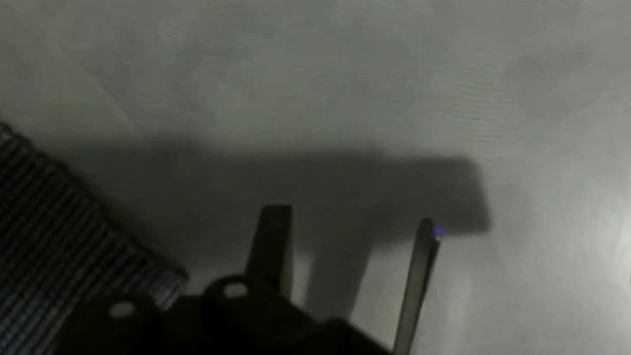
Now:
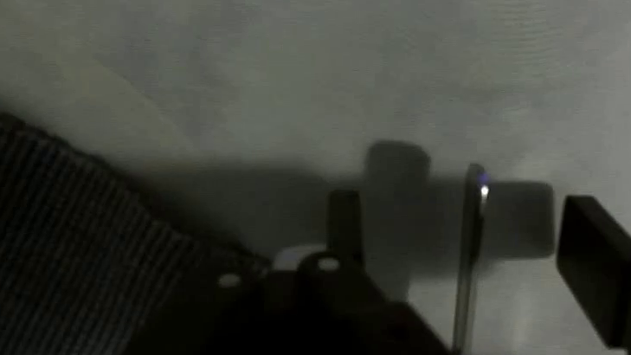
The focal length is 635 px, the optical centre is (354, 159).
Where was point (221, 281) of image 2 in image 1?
on the gripper
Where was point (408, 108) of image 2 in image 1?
[369, 161]
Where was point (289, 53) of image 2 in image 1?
[270, 93]
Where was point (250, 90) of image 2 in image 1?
[227, 120]
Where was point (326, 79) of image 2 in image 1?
[300, 122]
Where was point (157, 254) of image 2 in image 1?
[104, 265]
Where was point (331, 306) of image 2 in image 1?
on the gripper
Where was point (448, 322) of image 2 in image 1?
out of view
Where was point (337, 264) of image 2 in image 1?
on the gripper
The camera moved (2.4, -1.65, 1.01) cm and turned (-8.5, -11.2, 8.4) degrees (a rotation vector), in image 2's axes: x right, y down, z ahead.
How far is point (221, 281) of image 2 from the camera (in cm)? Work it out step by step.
Match in image 1: it moves with the camera, so can't triangulate
Estimated depth ≈ 11.4 cm
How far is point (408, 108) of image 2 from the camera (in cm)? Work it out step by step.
Match in image 1: (369, 161)
Lens distortion: small
Corrected for the turn = (369, 161) rotated by (8.5, 11.2, -8.4) degrees = (489, 53)
Parallax in x = 489 - 408 = 81 px
Pixels from centre = 489 - 354 = 135 px
Depth = (focal length × move right - pixels from centre × move ahead) / parallax = (635 × 2.4 - 135 × 1.01) / 81 = (1524 - 136.35) / 81 = 1387.65 / 81 = 17.1 cm
